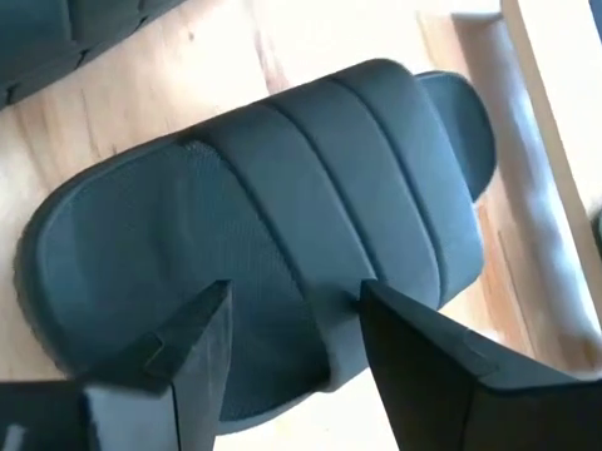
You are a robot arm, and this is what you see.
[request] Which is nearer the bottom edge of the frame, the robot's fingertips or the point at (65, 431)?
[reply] The point at (65, 431)
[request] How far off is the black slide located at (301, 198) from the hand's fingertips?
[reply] Approx. 27 mm
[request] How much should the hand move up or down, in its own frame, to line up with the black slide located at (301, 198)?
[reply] 22 mm up
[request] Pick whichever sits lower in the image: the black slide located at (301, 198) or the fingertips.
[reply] The fingertips
